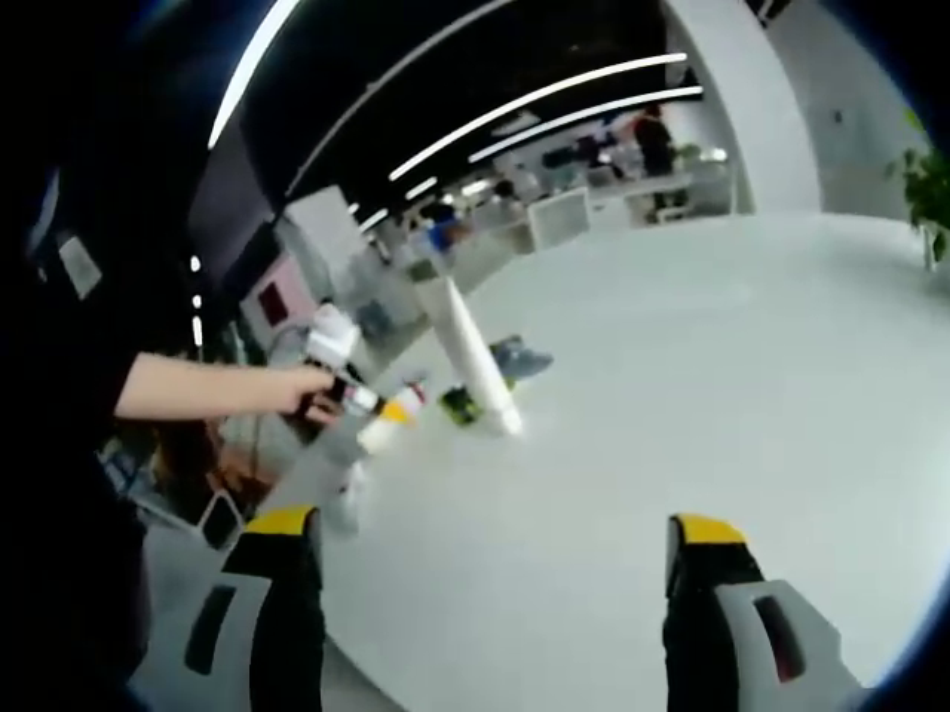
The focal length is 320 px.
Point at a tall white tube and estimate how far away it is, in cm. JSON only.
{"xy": [460, 337], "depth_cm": 29.1}
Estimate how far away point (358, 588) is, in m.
0.235
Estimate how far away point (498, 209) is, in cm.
383.4
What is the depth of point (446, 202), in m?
4.357
